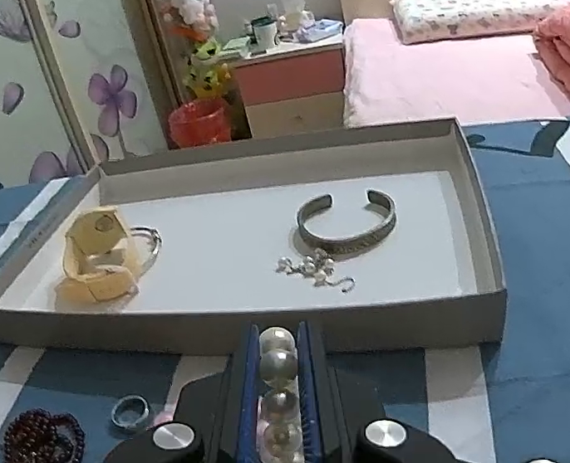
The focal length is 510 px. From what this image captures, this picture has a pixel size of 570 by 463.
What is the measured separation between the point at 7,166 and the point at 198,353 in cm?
131.1

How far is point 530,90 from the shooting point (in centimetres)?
120.9

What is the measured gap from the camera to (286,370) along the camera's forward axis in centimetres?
11.6

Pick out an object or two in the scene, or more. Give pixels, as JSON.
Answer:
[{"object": "white pearl bracelet", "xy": [281, 416]}, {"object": "tray", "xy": [245, 328]}]

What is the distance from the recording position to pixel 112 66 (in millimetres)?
1881

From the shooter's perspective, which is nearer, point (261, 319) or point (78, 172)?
point (261, 319)

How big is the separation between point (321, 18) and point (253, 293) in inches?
81.33

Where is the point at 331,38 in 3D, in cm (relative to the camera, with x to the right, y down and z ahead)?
(18.2, -75.3, 190.3)

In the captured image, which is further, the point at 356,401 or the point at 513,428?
the point at 513,428

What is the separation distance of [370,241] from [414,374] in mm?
108

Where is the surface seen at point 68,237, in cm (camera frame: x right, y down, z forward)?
(-15.9, 0.6, 35.6)

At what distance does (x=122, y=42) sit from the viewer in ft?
6.424

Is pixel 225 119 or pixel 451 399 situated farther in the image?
pixel 225 119

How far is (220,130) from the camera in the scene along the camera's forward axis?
6.749 ft

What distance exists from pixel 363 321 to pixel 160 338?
0.363 feet

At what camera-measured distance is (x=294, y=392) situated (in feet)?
0.382

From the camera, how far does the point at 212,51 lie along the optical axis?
6.889 feet

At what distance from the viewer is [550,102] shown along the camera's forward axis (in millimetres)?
1129
